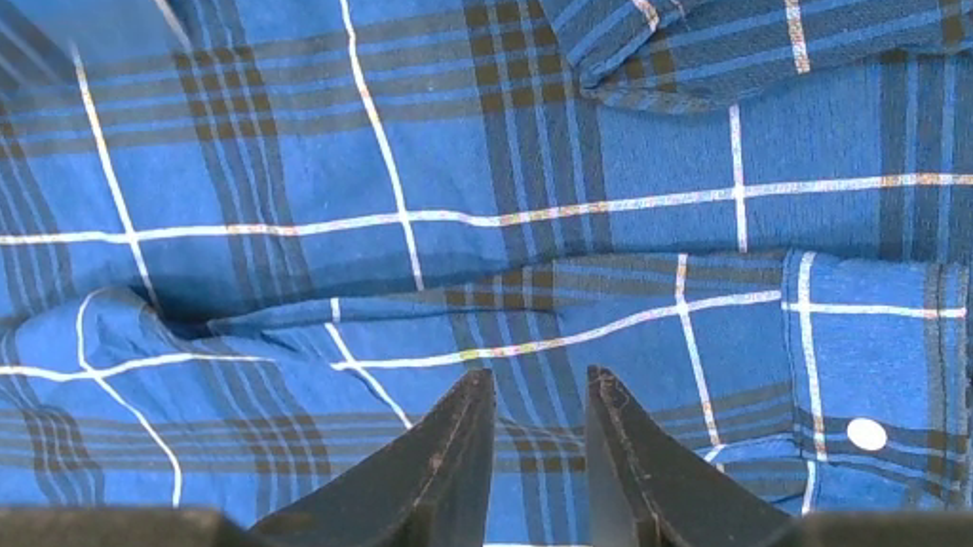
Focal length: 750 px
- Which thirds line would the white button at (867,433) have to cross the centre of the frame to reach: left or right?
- Left.
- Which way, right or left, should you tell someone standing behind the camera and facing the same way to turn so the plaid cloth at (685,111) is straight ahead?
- Right.
